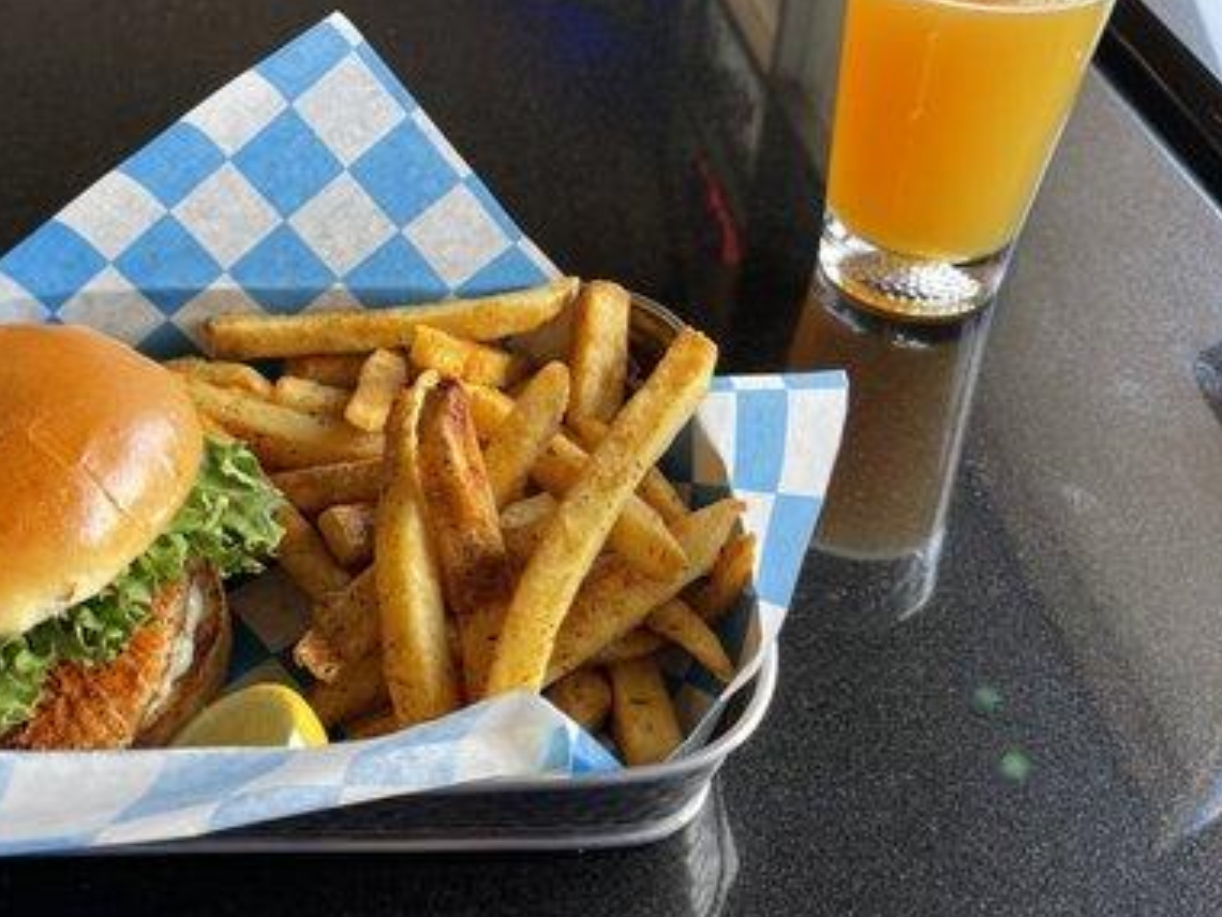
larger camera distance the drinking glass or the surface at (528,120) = the surface at (528,120)
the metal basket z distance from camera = 47.8 centimetres
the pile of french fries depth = 54.1 centimetres
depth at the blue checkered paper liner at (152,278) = 62.1 centimetres
